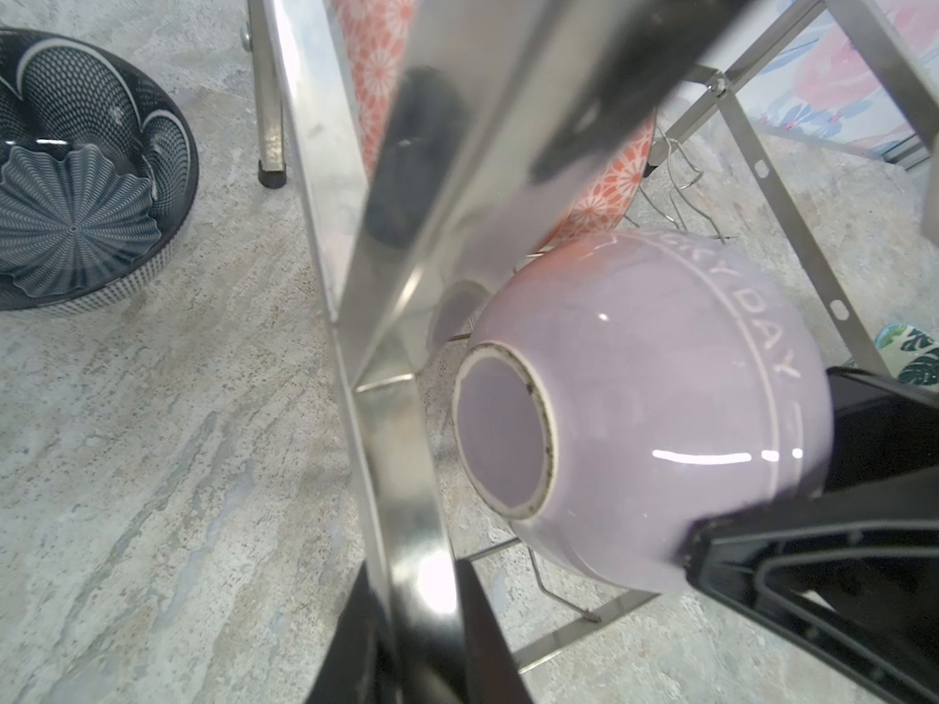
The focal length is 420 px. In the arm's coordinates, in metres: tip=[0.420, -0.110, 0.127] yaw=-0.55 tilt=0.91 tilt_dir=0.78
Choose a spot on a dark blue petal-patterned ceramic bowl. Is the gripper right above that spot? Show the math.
Dark blue petal-patterned ceramic bowl: at (17, 154)
Going straight down, the gripper lands at: (420, 582)
Error right in the picture ≈ -0.160 m
Error up in the picture ≈ 0.156 m
Picture right, in the arm's axes = (cos(yaw), sin(yaw)) = (cos(-0.55), sin(-0.55)) = (0.853, -0.523)
Picture up, in the arm's axes = (-sin(yaw), cos(yaw)) = (0.523, 0.853)
Move = error right × picture right + error up × picture up = -0.160 × (0.853, -0.523) + 0.156 × (0.523, 0.853) = (-0.055, 0.217) m
Target = tip + move = (0.420, -0.110) + (-0.055, 0.217) = (0.365, 0.107) m
Length of the move = √((-0.055)² + 0.217²) = 0.224 m
Lined up (within 0.02 m)? 0.224 ≥ 0.02, so no
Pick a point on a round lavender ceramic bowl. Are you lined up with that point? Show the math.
Round lavender ceramic bowl: at (642, 397)
Going straight down, the gripper lands at: (420, 582)
Error right in the picture ≈ 0.049 m
Error up in the picture ≈ 0.037 m
Picture right, in the arm's axes = (cos(yaw), sin(yaw)) = (cos(-0.55), sin(-0.55)) = (0.853, -0.523)
Picture up, in the arm's axes = (-sin(yaw), cos(yaw)) = (0.523, 0.853)
Move = error right × picture right + error up × picture up = 0.049 × (0.853, -0.523) + 0.037 × (0.523, 0.853) = (0.061, 0.006) m
Target = tip + move = (0.420, -0.110) + (0.061, 0.006) = (0.481, -0.104) m
Length of the move = √(0.061² + 0.006²) = 0.061 m
Lined up (within 0.02 m)? 0.061 ≥ 0.02, so no
